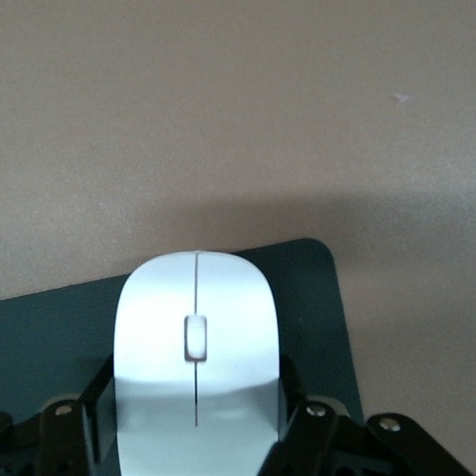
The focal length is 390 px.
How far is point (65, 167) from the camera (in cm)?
15.9
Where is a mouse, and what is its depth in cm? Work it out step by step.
Position in the image: (195, 356)
Edges: (113, 363), (278, 363)
Size in the image = 278 − 113 = 165 px
Physical size ≈ 5.6 cm
Depth = focal length × physical size / size in the image = 390 × 5.6 / 165 = 13.2 cm
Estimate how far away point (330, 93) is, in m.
0.158
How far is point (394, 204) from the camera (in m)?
0.159
